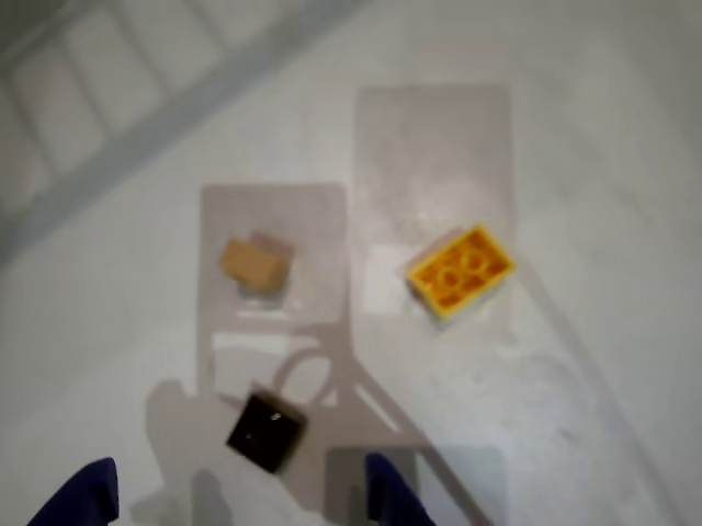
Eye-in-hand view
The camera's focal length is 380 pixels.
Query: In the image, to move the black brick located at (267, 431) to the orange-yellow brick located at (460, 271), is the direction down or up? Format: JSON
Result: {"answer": "up"}
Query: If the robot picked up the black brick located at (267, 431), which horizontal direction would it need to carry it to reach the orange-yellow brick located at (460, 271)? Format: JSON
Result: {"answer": "right"}
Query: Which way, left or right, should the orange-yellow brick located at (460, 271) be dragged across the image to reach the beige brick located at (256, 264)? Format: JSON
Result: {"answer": "left"}
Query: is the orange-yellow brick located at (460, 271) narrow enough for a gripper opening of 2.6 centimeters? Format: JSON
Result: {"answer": true}
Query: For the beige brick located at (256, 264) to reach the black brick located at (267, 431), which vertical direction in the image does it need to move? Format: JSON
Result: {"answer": "down"}
